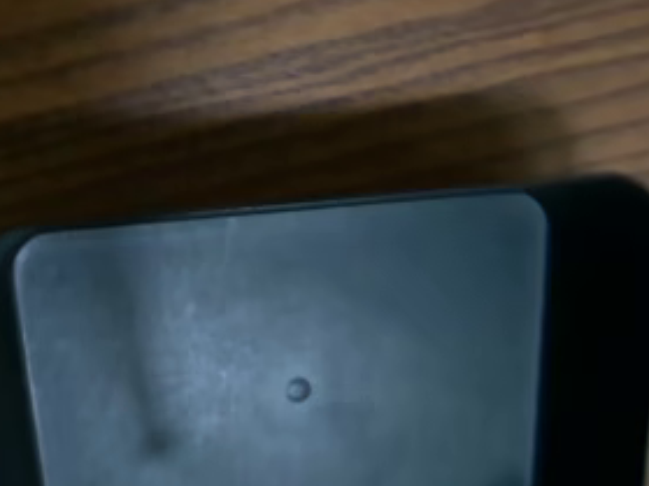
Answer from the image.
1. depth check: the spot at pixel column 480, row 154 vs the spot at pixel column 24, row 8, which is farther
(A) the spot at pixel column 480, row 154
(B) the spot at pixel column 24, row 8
(A) the spot at pixel column 480, row 154
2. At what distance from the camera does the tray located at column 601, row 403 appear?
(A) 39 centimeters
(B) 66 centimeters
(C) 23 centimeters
(C) 23 centimeters
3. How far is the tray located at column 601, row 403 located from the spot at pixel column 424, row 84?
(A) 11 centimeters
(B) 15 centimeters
(A) 11 centimeters
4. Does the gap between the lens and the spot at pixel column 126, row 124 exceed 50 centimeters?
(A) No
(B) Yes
(A) No
